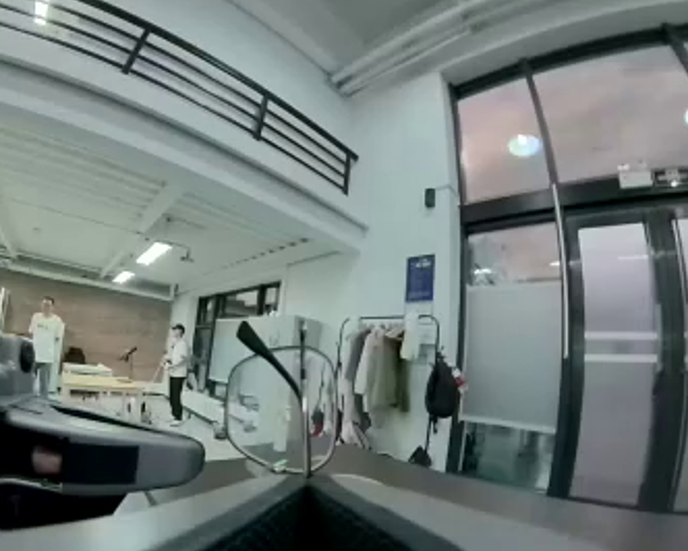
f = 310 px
Query: Tell me the distance from the viewpoint to the surface at 550,222.
A) 17.6 ft B) 8.3 ft C) 3.9 ft
Result: B)
Query: is the surface at 392,419 nearer to camera compared to the surface at 278,243
A) Yes B) No
Result: A)
Query: closer one? the surface at 301,106 / the surface at 189,46
A) the surface at 189,46 B) the surface at 301,106
Result: A)
Query: What depth does the camera see the surface at 386,268 at?
A) 20.6 ft B) 10.5 ft
Result: B)
Query: Does the surface at 473,183 lie beyond 6 ft of the camera?
A) No B) Yes
Result: B)
Query: Now find how far the surface at 386,268 is from the surface at 392,419.
A) 2.4 ft B) 1.2 ft C) 9.9 ft D) 4.9 ft
Result: D)
